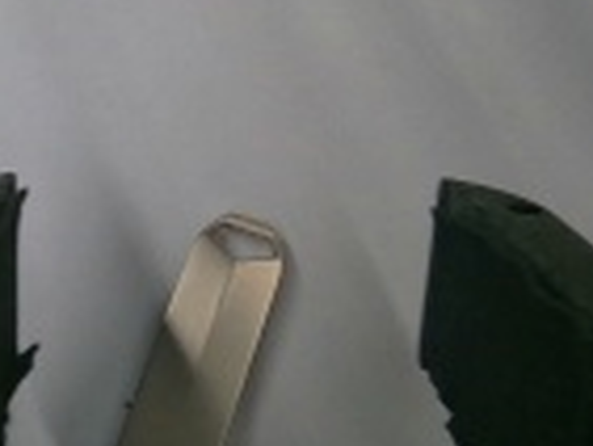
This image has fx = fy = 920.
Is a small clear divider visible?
No
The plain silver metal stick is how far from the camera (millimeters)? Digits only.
116
